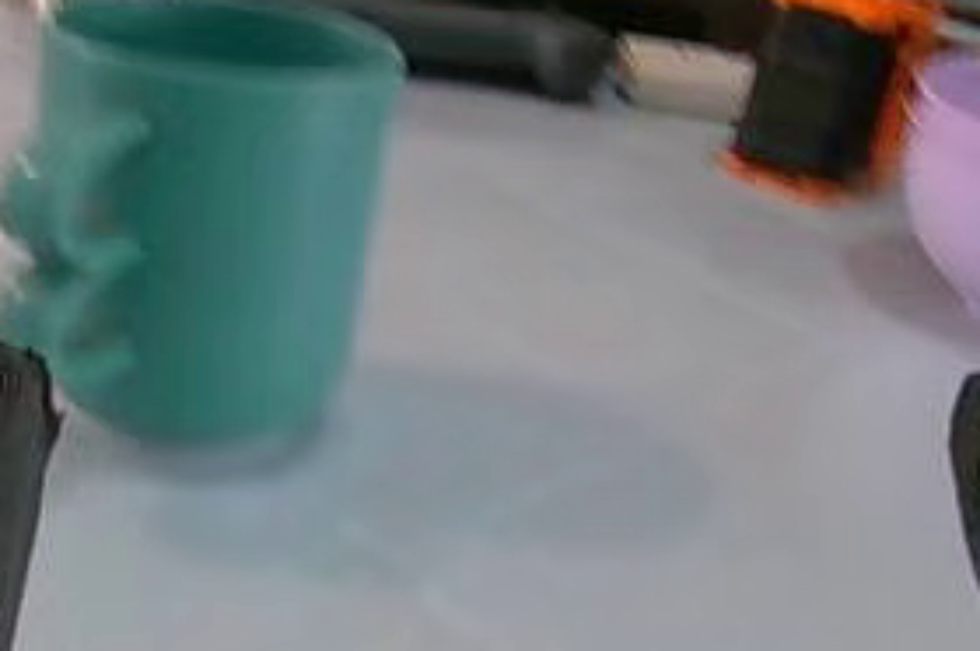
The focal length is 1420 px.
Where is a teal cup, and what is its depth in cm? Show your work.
Position in the image: (190, 197)
Edges: (4, 181), (366, 247)
Apparent size = sqrt((366 - 4)**2 + (247 - 181)**2) = 368 px
True size ~ 8.0 cm
Distance = focal length * true size / apparent size = 1420 * 8.0 / 368 = 30.9 cm
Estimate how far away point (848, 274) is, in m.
0.53
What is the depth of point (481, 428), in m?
0.37
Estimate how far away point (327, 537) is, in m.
0.31
